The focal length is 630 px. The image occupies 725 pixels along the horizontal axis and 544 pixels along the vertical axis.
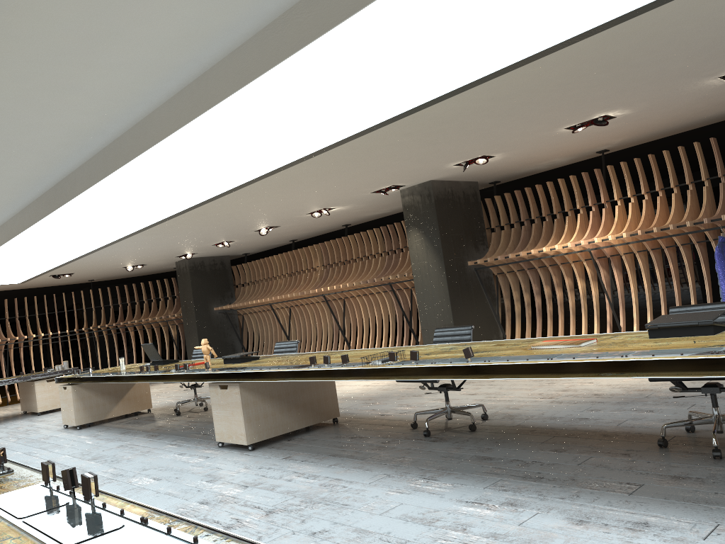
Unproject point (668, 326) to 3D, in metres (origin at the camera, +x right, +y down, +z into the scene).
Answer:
(1.74, 0.37, 3.56)

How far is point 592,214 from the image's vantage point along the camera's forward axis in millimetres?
8600

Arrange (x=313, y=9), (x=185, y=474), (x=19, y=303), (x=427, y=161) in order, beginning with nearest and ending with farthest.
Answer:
(x=313, y=9), (x=185, y=474), (x=427, y=161), (x=19, y=303)

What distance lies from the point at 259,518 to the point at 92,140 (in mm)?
3137

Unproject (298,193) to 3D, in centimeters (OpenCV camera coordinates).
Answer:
(-87, -92, 849)

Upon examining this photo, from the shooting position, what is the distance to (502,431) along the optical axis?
5.10 meters

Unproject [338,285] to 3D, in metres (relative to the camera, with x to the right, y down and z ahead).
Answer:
(-0.44, 0.46, 11.62)

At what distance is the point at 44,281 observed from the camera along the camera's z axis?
15010 millimetres

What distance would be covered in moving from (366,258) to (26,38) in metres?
9.25

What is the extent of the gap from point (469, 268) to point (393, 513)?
6.07 metres

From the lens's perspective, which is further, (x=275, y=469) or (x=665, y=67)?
(x=665, y=67)

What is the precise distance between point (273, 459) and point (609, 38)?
4176mm

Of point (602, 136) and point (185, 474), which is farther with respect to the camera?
point (602, 136)

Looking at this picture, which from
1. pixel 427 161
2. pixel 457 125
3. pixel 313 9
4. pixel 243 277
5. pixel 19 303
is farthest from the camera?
pixel 19 303

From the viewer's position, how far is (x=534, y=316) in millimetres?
17226

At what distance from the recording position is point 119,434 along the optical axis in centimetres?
789

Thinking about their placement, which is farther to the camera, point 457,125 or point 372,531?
point 457,125

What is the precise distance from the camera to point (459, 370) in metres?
4.11

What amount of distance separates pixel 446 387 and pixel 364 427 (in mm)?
1035

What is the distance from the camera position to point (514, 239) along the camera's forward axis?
31.2ft

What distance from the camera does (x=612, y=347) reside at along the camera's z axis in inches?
138

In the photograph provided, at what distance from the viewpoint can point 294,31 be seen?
10.7ft

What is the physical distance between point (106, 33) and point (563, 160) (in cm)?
715
